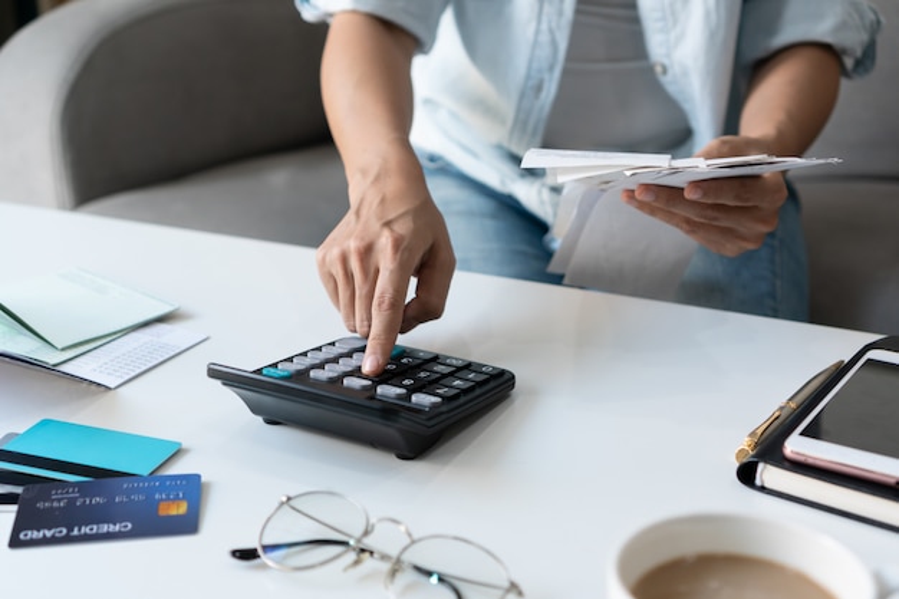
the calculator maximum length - 15.1 cm
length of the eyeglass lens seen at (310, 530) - 5.1 cm
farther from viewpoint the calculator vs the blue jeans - the blue jeans
